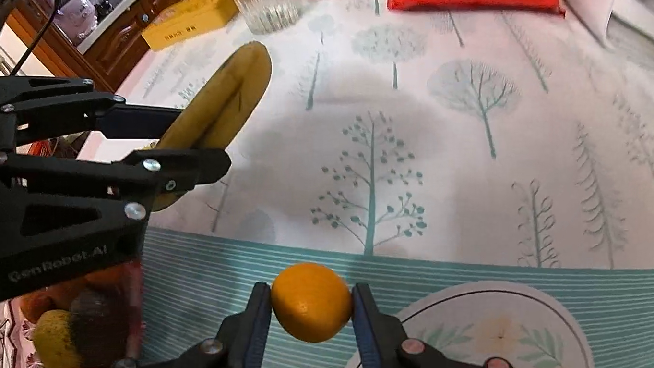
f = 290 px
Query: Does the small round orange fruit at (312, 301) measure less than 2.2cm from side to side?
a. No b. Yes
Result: a
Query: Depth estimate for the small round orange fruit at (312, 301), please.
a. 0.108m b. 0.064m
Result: a
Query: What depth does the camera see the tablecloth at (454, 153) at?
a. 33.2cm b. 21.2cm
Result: b
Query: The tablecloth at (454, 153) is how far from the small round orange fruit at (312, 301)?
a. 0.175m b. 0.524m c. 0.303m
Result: a
